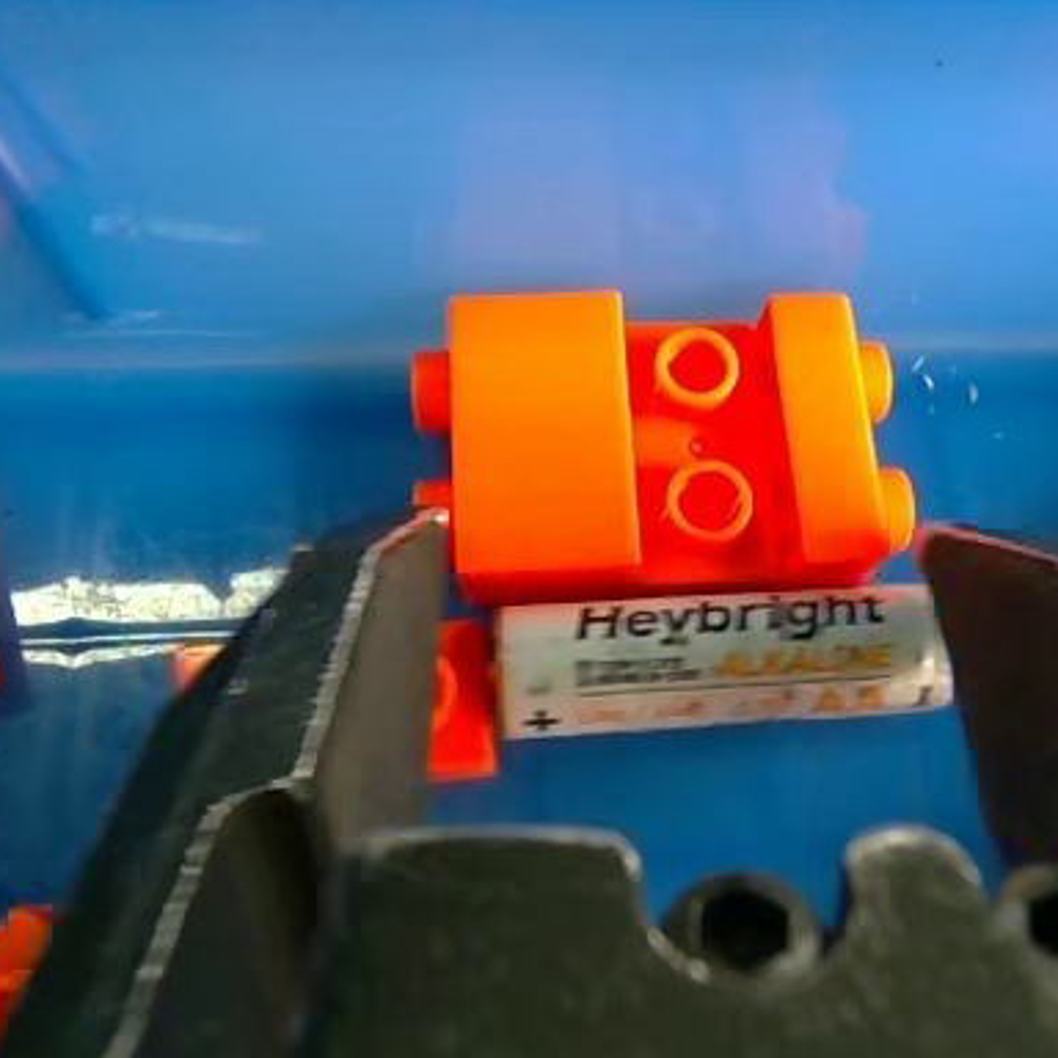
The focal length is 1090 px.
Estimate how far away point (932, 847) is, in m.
0.061
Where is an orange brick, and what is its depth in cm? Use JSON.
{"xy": [668, 436], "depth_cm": 11.5}
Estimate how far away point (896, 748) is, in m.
0.124
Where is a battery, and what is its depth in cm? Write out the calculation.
Pixel: (723, 657)
Endpoints: (716, 596), (725, 723)
Apparent size = sqrt((725 - 716)^2 + (723 - 596)^2) = 127 px
True size: about 1.4 cm
Depth = focal length * true size / apparent size = 1090 * 1.4 / 127 = 12.0 cm
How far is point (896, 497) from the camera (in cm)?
11.3
